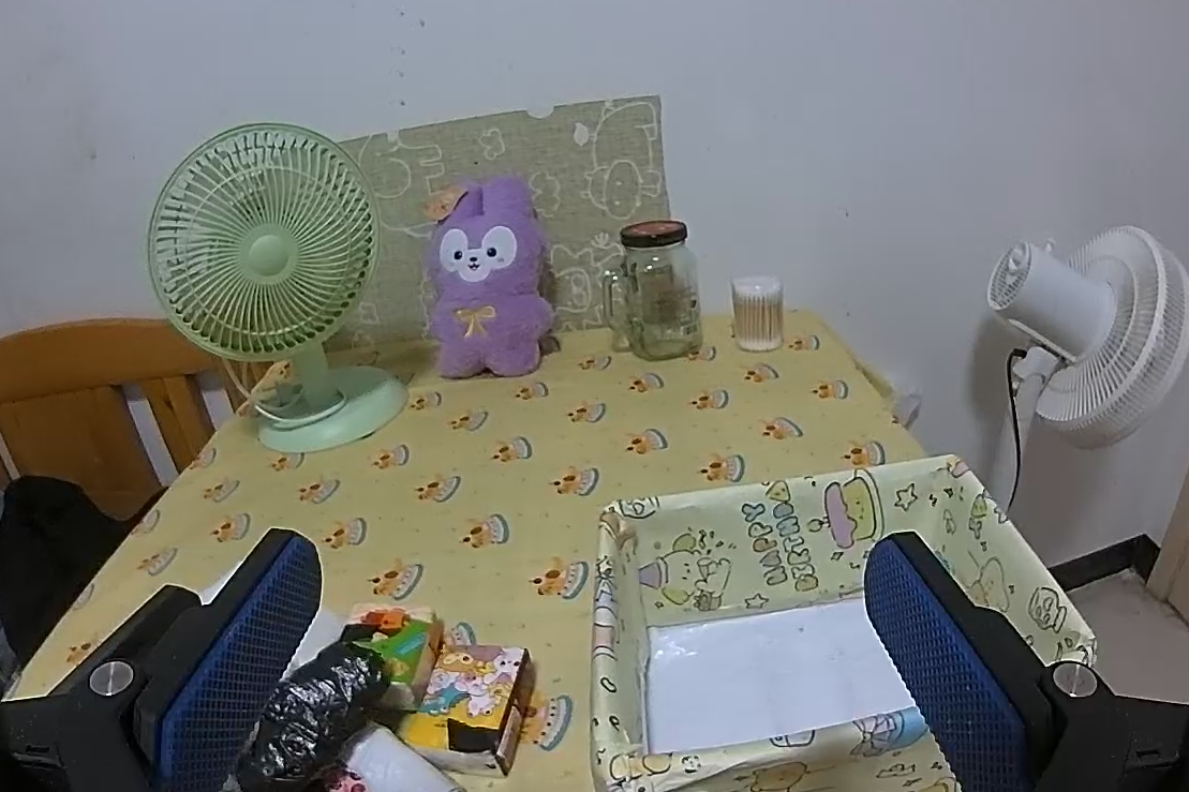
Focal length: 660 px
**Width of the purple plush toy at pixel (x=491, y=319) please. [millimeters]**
119 millimeters

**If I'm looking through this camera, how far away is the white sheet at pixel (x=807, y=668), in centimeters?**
30.3 centimeters

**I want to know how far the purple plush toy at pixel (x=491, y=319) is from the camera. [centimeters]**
69.9 centimeters

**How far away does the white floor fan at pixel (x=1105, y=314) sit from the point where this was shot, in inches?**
24.0 inches

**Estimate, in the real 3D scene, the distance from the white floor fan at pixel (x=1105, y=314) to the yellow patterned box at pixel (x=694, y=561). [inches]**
25.3 inches

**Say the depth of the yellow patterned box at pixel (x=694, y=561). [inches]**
12.8 inches

